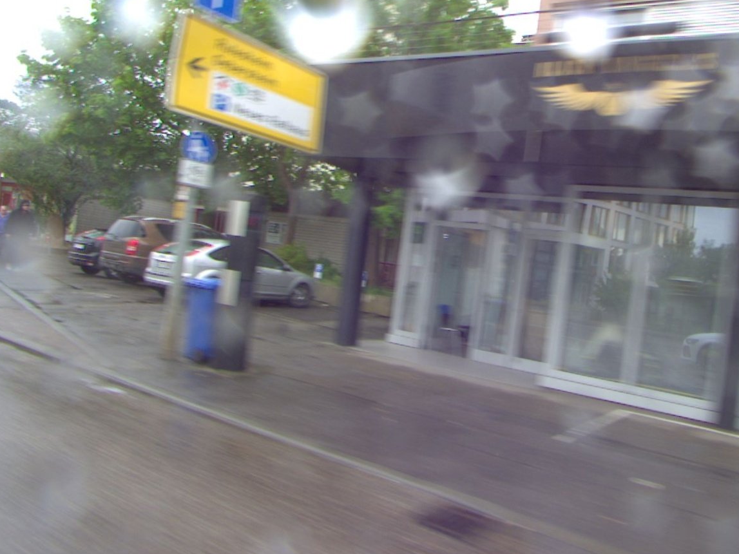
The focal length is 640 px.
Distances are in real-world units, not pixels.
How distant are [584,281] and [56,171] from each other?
23580mm

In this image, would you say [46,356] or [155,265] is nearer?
[46,356]

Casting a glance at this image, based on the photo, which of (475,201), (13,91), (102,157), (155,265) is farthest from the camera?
(13,91)

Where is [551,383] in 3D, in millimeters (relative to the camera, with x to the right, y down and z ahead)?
(2633, 1484, 8900)

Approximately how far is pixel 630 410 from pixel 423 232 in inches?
210

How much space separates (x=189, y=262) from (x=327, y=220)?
1544 centimetres

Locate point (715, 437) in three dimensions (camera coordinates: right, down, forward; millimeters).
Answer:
(4039, 1821, 6908)

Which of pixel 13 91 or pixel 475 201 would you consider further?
pixel 13 91

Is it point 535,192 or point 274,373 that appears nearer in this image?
point 274,373

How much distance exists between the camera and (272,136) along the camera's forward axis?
924 cm

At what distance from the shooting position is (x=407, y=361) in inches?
411

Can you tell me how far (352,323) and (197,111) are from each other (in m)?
4.30

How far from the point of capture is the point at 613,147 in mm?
7211

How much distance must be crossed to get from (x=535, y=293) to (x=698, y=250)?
315cm

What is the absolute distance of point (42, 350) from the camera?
352 inches

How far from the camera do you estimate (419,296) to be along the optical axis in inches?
466

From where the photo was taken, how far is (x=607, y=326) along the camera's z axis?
878cm

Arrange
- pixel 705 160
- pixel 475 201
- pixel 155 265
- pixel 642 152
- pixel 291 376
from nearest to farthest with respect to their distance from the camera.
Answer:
pixel 705 160 → pixel 642 152 → pixel 291 376 → pixel 475 201 → pixel 155 265

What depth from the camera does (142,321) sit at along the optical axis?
11.8 m

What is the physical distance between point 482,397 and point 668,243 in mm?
3222

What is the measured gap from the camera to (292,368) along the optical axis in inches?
367

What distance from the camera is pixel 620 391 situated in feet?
27.2

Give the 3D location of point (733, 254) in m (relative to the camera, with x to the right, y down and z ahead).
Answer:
(4.61, -0.28, 7.47)
